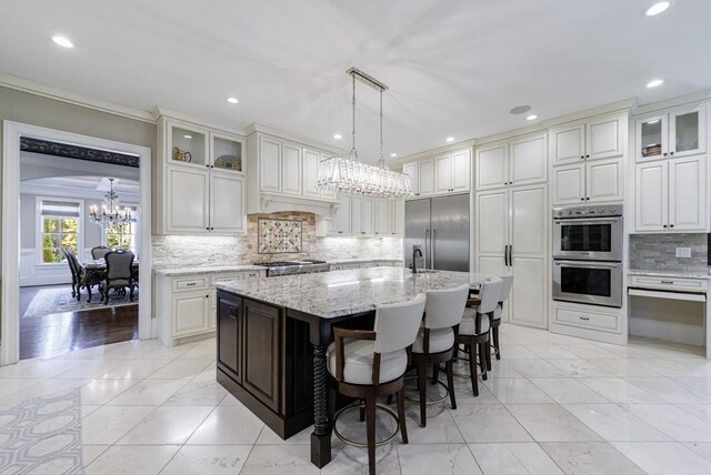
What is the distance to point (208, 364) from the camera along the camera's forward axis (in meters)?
3.17

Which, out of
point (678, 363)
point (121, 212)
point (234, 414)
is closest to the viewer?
point (234, 414)

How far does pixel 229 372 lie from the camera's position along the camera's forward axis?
262 centimetres

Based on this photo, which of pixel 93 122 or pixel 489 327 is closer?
pixel 489 327

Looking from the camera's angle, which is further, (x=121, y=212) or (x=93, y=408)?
(x=121, y=212)

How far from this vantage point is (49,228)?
846 centimetres

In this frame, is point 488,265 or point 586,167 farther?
point 488,265

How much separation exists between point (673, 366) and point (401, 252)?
14.6ft

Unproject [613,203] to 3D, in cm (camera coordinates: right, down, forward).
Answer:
(312, -41, 373)

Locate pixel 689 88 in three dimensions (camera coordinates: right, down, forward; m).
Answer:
(3.62, -1.62, 3.35)

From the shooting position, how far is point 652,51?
2654 millimetres

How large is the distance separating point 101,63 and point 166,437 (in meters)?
3.18

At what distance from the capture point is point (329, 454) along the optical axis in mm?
1790

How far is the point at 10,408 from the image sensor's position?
90.7 inches

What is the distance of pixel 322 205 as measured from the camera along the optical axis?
5445 mm

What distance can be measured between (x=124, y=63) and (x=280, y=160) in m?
2.09

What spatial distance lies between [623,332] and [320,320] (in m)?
3.97

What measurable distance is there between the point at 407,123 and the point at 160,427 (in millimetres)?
4109

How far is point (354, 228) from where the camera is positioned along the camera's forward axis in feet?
20.1

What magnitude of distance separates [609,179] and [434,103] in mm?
2333

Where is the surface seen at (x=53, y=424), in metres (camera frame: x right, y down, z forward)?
(-2.08, 1.29, 2.13)

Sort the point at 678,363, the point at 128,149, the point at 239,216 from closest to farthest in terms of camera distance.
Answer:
the point at 678,363
the point at 128,149
the point at 239,216

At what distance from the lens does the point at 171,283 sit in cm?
362
